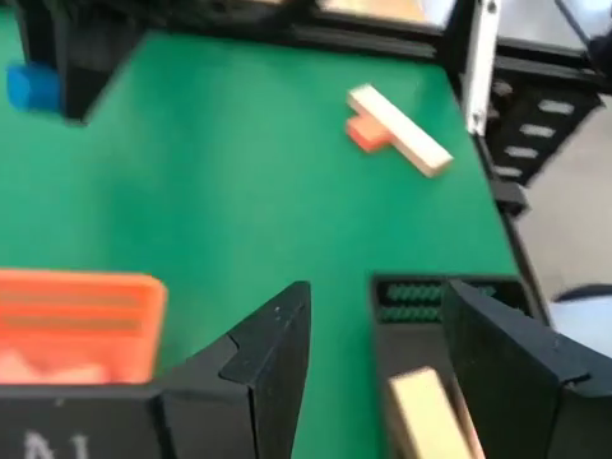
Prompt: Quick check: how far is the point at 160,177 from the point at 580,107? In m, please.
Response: 0.540

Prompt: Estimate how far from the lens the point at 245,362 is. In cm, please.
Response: 6.4

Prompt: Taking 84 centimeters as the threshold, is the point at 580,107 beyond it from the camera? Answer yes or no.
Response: no

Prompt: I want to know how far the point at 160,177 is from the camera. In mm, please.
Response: 344

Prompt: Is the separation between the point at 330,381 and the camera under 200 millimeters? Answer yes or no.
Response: no

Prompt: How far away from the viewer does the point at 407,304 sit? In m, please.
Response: 0.275

